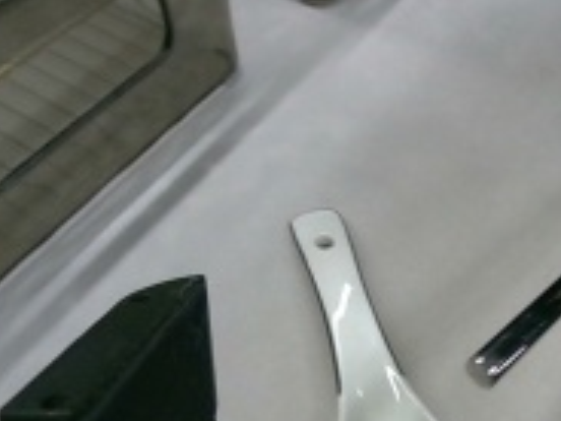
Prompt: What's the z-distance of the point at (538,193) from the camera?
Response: 22.7 centimeters

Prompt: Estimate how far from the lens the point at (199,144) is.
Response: 25.4 centimeters

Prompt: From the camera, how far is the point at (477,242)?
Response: 21.7 centimeters

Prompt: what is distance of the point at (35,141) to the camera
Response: 25.7 centimeters

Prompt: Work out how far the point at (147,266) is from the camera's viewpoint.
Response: 22.3 centimeters

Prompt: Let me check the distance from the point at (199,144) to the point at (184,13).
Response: 4.6 centimeters

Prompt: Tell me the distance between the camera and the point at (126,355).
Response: 7.8 centimeters

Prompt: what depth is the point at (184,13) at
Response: 23.4 centimeters

